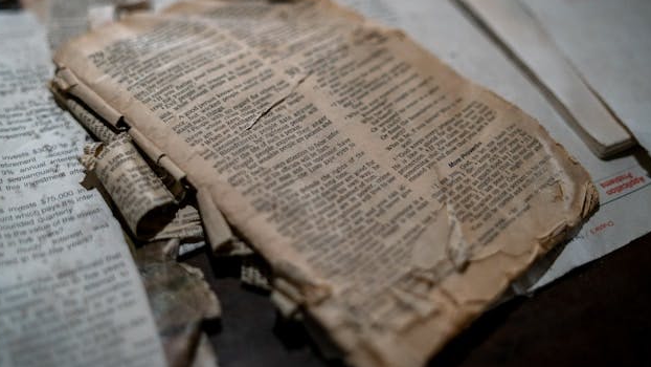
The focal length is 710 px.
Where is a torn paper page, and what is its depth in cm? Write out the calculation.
Pixel: (344, 162)
Edge pixels: (118, 23), (520, 271)
Size in pixels = √((520 − 118)² + (271 − 23)²) = 472 px
True size ≈ 14.9 cm
Depth = focal length × true size / size in pixels = 710 × 14.9 / 472 = 22.4 cm
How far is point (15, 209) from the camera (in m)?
0.22
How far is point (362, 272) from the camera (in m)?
0.20
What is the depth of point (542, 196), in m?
0.22
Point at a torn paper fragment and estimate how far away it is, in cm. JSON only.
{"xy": [177, 307], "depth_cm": 20.4}
